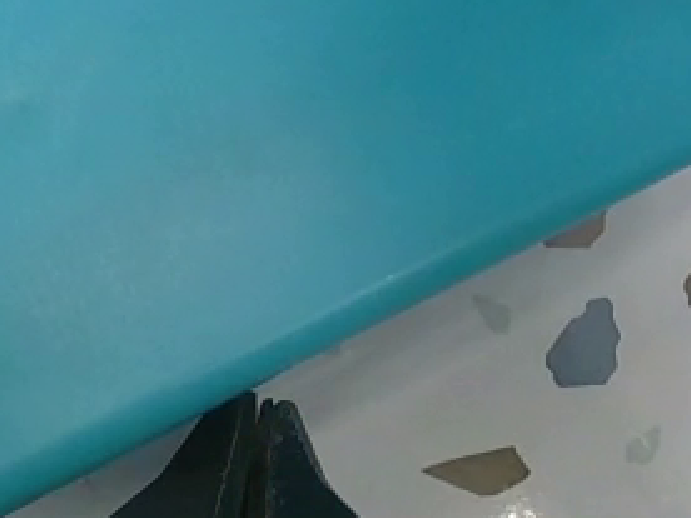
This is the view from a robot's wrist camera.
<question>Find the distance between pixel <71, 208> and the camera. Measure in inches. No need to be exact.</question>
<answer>Approximately 4 inches.</answer>
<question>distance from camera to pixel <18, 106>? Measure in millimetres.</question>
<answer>Looks like 110 millimetres.</answer>
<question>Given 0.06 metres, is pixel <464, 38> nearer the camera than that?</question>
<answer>no</answer>
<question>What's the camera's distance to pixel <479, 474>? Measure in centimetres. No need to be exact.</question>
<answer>Its depth is about 17 centimetres.</answer>
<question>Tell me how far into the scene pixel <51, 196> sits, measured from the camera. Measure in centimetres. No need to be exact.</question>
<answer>11 centimetres from the camera.</answer>
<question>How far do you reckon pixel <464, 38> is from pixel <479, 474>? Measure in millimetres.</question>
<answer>It's about 81 millimetres.</answer>
